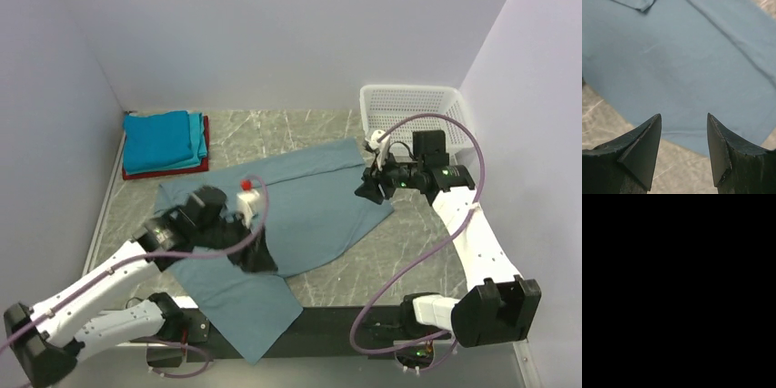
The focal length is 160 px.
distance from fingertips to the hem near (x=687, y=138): 21 centimetres
